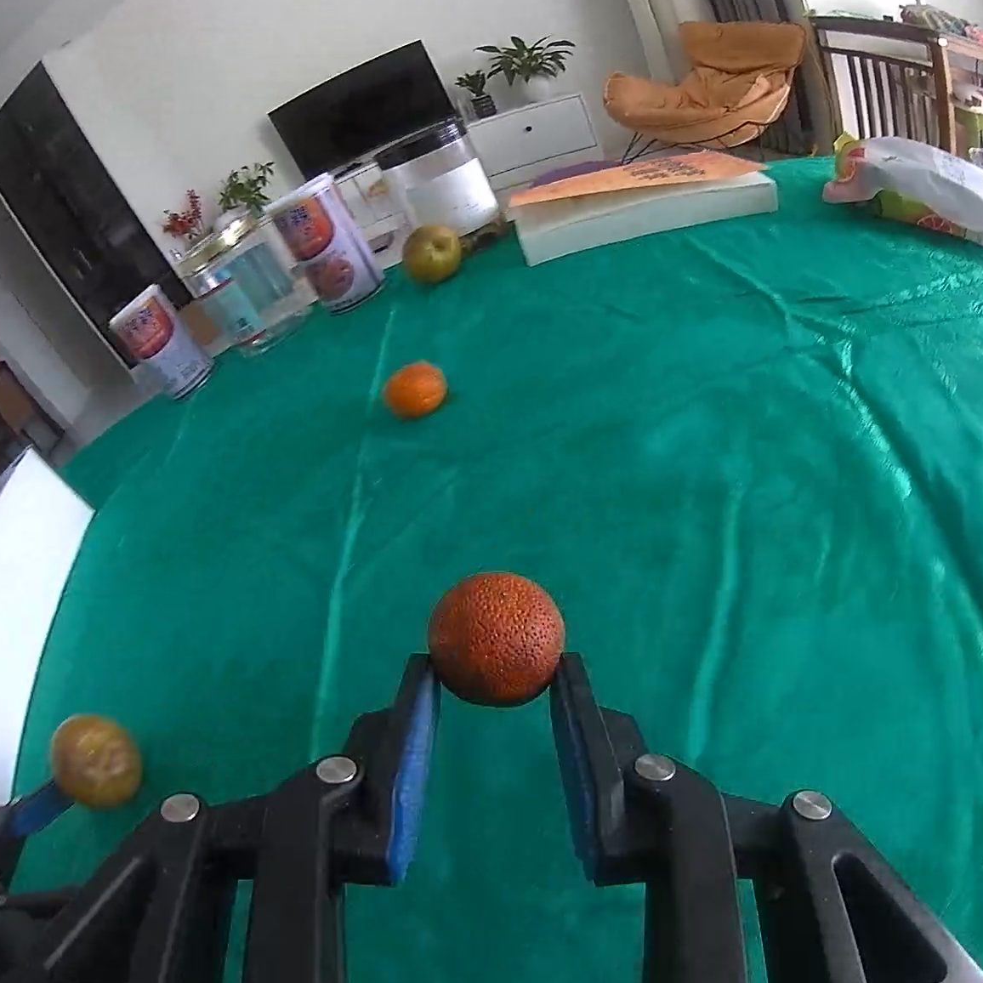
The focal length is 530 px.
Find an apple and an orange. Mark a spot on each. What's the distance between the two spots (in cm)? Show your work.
Apple: pixel (434, 252), depth ~ 36.1 cm
Orange: pixel (495, 632), depth ~ 10.8 cm
Difference in the image plane ~ 24.3 cm
Depth difference = 36.1 - 10.8 = 25.3 cm
Distance = sqrt(difference in the image plane**2 + depth difference**2) = sqrt(24.3**2 + 25.3**2) = 35.1 cm
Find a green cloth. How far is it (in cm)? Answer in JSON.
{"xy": [831, 478], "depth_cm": 16.4}
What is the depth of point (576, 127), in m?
1.960
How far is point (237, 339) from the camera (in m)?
0.438
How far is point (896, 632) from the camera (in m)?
0.124
